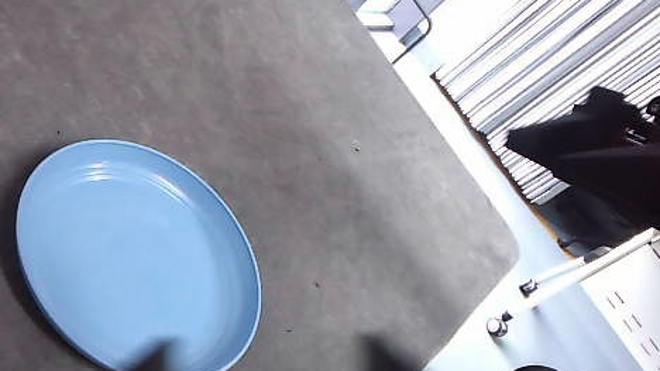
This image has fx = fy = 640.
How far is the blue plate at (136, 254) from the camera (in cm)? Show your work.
Real size ≈ 19.5 cm
Opposite edges: (39, 164), (235, 360)
Apparent size = √((235 - 39)² + (360 - 164)²) = 277 px
Distance from the camera = focal length · real size / apparent size = 640 · 19.5 / 277 = 45.1 cm
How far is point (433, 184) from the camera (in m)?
0.920
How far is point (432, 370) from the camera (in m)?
0.673
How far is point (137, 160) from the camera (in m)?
0.516
